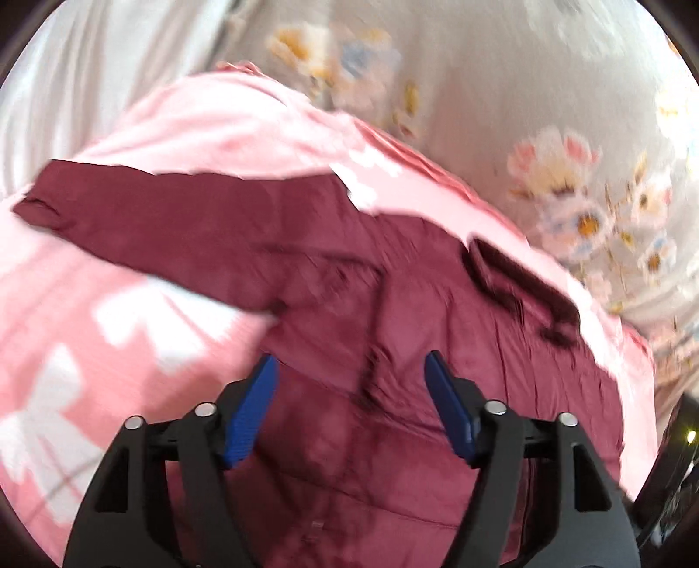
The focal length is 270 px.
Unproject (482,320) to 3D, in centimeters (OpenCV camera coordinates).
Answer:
(13.6, 3.7, 24.9)

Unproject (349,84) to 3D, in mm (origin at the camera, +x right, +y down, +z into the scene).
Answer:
(0, -414, 448)

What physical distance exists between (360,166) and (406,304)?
309 mm

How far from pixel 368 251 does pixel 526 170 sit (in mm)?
413

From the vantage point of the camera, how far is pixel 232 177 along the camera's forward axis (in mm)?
274

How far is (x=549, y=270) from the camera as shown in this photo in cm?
48.1

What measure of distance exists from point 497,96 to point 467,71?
69 millimetres

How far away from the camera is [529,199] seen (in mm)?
452

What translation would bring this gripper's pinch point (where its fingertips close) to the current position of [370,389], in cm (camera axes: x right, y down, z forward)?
(1.4, 3.4, 3.6)

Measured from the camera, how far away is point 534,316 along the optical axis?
1.087ft

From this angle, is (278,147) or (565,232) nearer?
(278,147)

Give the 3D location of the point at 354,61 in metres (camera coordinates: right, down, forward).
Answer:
(0.011, -0.443, 0.402)

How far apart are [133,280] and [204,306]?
67mm

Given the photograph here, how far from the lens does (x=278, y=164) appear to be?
1.150 feet

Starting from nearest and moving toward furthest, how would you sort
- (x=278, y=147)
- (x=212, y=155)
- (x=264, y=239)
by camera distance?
(x=264, y=239) < (x=212, y=155) < (x=278, y=147)

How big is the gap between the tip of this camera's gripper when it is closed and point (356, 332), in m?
0.064

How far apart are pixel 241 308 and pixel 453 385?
153mm

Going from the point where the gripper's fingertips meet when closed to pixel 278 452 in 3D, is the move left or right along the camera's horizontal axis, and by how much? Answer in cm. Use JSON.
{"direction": "left", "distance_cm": 3.8}

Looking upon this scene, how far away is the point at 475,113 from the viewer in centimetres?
38.3

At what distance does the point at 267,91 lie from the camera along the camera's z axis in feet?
1.306

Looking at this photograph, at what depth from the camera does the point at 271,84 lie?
0.413 metres

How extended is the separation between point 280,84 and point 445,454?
0.629 metres

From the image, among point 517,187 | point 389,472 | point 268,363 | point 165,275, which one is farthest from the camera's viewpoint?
point 517,187

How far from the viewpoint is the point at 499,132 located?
386 mm

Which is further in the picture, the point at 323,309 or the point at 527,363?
the point at 527,363

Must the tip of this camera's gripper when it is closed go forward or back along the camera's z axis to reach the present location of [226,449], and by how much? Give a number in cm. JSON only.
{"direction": "back", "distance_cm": 7.2}

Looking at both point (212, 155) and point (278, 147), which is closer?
point (212, 155)
